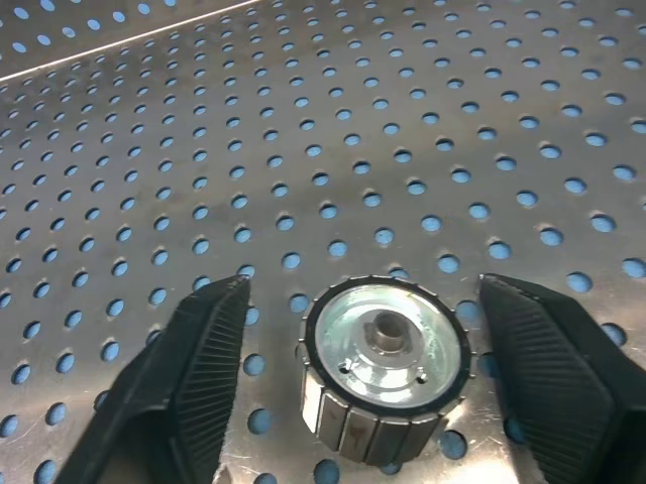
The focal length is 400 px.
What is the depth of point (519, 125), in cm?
15.4
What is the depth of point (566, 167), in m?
0.140
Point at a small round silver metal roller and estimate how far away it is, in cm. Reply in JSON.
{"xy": [385, 353], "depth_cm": 9.0}
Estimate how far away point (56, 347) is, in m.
0.135
